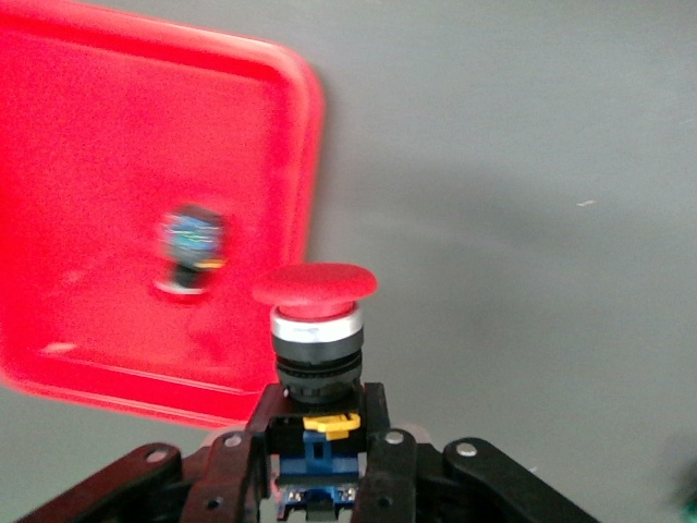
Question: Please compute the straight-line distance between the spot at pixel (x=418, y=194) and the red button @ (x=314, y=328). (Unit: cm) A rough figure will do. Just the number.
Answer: 22

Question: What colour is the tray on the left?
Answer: The tray is red.

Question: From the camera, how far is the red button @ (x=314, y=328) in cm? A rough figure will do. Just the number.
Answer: 12

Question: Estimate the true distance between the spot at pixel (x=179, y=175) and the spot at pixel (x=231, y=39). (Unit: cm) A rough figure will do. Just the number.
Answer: 11

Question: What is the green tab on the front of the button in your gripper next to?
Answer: The tab is yellow, not green; it's next to a blue part.

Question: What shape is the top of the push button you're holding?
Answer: Round, like a mushroom cap.

